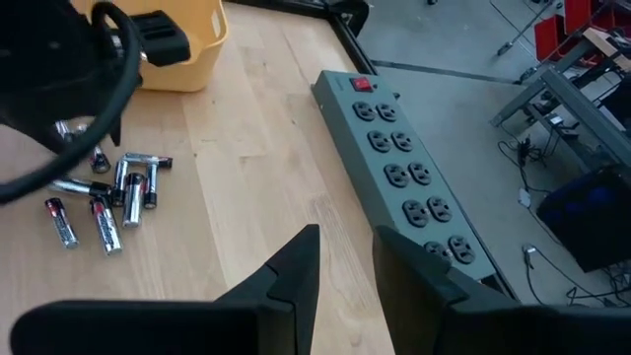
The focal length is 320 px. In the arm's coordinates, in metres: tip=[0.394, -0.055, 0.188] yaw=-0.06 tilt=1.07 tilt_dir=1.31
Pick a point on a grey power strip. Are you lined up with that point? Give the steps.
Grey power strip: at (404, 193)
Going straight down, the gripper lands at: (246, 346)
Offset right in the picture ≈ 0.152 m
Offset up in the picture ≈ 0.161 m
Picture right, in the arm's axes = (cos(yaw), sin(yaw)) = (cos(-0.06), sin(-0.06)) = (0.998, -0.060)
Picture up, in the arm's axes = (-sin(yaw), cos(yaw)) = (0.060, 0.998)
Move = offset right × picture right + offset up × picture up = 0.152 × (0.998, -0.060) + 0.161 × (0.060, 0.998) = (0.161, 0.152) m
Target = tip + move = (0.394, -0.055) + (0.161, 0.152) = (0.555, 0.097) m
Length of the move = √(0.161² + 0.152²) = 0.221 m
Lined up (within 0.02 m)? 0.221 ≥ 0.02, so no
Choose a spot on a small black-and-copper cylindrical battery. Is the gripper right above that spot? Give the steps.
Small black-and-copper cylindrical battery: at (134, 190)
Going straight down, the gripper lands at: (246, 346)
Offset right in the picture ≈ -0.116 m
Offset up in the picture ≈ 0.109 m
Picture right, in the arm's axes = (cos(yaw), sin(yaw)) = (cos(-0.06), sin(-0.06)) = (0.998, -0.060)
Picture up, in the arm's axes = (-sin(yaw), cos(yaw)) = (0.060, 0.998)
Move = offset right × picture right + offset up × picture up = -0.116 × (0.998, -0.060) + 0.109 × (0.060, 0.998) = (-0.109, 0.116) m
Target = tip + move = (0.394, -0.055) + (-0.109, 0.116) = (0.285, 0.061) m
Length of the move = √((-0.109)² + 0.116²) = 0.159 m
Lined up (within 0.02 m)? 0.159 ≥ 0.02, so no
